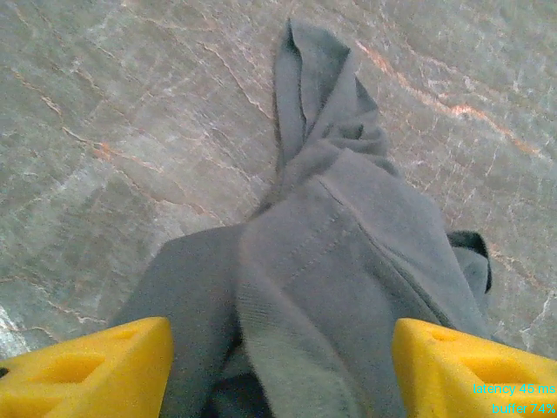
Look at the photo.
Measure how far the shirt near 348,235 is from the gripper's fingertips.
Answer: 4 cm
